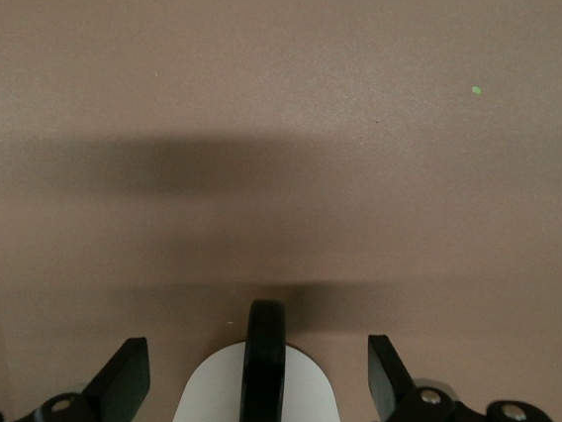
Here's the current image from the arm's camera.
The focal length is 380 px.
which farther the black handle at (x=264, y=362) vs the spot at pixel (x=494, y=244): the spot at pixel (x=494, y=244)
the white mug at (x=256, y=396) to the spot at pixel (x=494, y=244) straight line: 15 cm
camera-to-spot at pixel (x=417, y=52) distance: 19 cm
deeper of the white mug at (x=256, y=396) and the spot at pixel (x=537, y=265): the spot at pixel (x=537, y=265)
